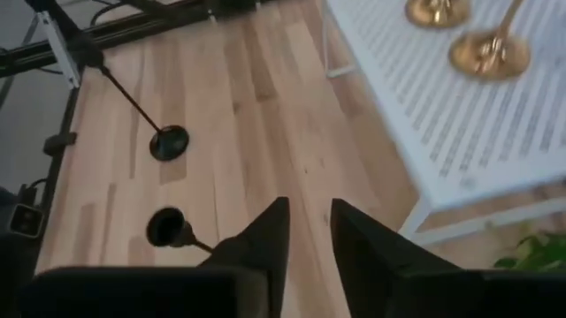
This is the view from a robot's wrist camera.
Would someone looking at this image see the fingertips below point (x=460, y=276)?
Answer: No
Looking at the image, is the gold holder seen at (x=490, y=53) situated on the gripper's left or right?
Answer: Right
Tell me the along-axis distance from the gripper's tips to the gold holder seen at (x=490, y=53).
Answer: 7.0 inches
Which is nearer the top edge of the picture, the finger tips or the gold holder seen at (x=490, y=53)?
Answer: The gold holder seen at (x=490, y=53)
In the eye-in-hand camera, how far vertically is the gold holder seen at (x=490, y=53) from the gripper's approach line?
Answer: 2.2 inches up
